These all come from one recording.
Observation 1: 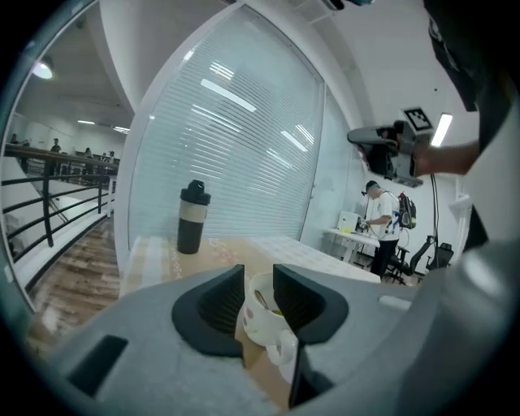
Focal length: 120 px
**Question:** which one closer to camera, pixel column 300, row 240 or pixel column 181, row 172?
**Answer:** pixel column 181, row 172

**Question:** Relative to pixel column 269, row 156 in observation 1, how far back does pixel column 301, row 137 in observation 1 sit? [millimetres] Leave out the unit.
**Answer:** 141

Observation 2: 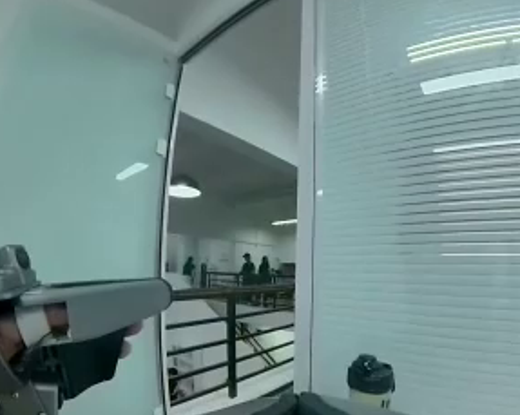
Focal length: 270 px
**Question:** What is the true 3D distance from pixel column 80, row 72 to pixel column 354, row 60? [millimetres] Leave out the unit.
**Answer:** 1199

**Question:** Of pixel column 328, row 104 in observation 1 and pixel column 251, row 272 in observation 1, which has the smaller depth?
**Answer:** pixel column 251, row 272 in observation 1

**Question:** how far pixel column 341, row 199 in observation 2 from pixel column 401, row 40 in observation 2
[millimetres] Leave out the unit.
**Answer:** 482

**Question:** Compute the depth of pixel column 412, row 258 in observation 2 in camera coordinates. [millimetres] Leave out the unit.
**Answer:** 537

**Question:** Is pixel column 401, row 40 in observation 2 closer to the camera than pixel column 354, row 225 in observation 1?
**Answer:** Yes.

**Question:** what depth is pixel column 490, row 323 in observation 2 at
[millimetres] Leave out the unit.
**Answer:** 393

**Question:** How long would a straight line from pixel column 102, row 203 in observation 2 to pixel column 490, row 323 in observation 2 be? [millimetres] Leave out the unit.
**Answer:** 1442

